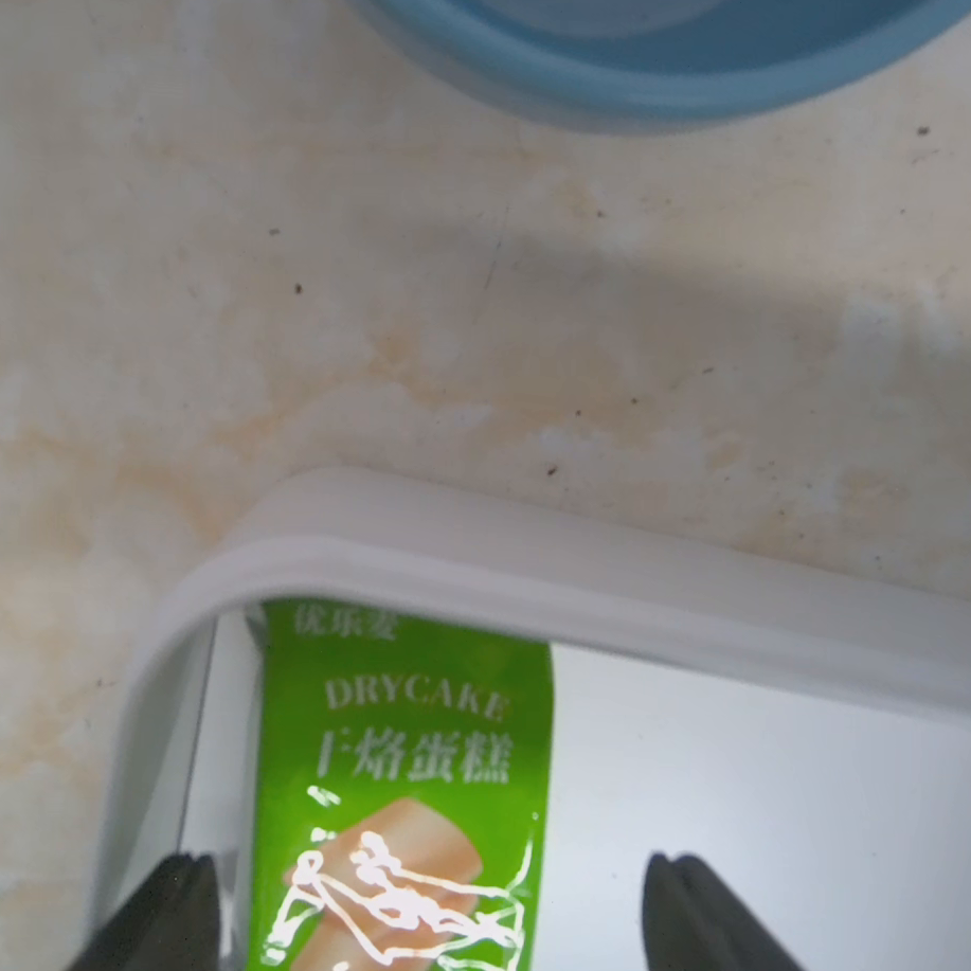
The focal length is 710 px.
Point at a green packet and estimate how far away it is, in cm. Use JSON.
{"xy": [403, 711], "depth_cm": 10.1}
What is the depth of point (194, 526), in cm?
12.5
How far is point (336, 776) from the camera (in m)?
0.10
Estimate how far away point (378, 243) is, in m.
0.12
